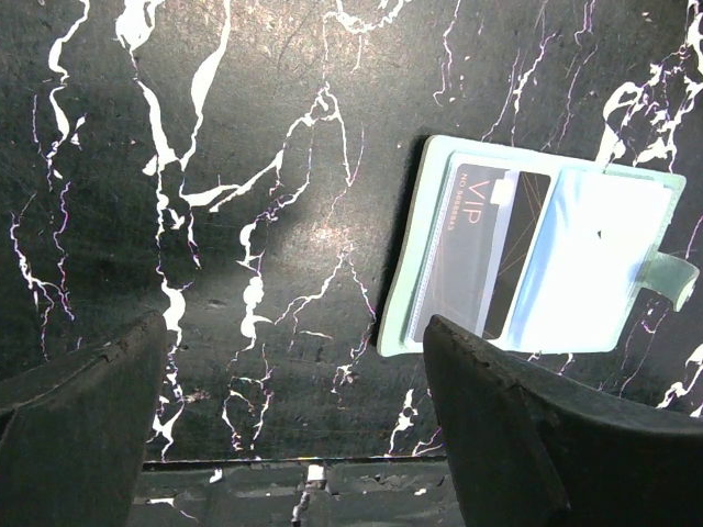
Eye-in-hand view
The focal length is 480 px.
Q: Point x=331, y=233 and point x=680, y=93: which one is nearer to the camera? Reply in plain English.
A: Between point x=331, y=233 and point x=680, y=93, the lens is nearest to point x=331, y=233.
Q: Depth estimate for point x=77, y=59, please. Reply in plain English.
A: The range from the camera to point x=77, y=59 is 14.8 cm.
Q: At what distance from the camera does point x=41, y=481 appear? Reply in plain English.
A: From where the picture was taken, point x=41, y=481 is about 7.2 cm away.
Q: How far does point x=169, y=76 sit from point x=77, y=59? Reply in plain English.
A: Between point x=77, y=59 and point x=169, y=76, the distance is 3.0 cm.
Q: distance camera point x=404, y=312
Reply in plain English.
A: From the viewpoint of this photo, point x=404, y=312 is 22.5 cm away.
